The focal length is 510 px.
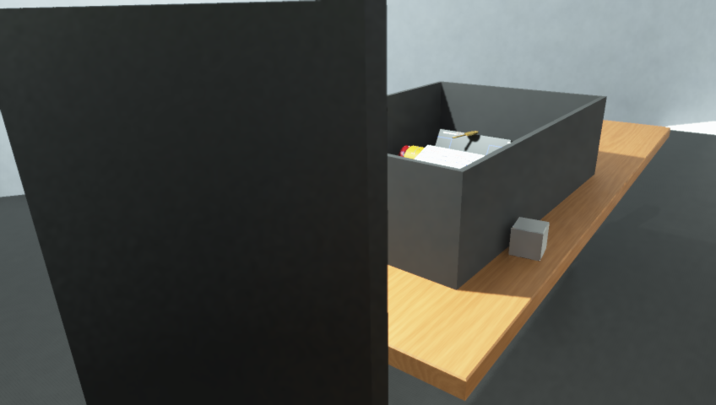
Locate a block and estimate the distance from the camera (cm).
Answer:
(528, 238), 75.2 cm

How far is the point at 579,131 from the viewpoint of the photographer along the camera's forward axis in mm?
956

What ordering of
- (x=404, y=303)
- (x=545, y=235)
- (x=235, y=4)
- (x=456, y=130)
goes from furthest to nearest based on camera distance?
1. (x=456, y=130)
2. (x=545, y=235)
3. (x=404, y=303)
4. (x=235, y=4)

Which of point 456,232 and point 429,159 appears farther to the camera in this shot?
point 429,159

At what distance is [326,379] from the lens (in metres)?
0.38

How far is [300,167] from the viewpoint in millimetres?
322

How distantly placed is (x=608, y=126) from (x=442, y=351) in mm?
1190

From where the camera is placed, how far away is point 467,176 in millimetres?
637

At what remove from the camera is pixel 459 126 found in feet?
4.20

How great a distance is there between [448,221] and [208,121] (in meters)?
0.38

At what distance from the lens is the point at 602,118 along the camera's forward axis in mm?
1058

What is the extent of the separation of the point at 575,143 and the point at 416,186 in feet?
1.44

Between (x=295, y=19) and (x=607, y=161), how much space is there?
109.8 centimetres

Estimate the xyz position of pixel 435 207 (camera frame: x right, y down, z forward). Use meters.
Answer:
(0.102, 0.006, 0.669)

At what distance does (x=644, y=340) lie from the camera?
1829mm

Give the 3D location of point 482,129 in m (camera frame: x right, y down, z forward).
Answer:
(0.306, -0.179, 1.242)

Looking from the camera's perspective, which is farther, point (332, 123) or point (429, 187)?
point (429, 187)

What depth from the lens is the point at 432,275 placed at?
70.8 cm
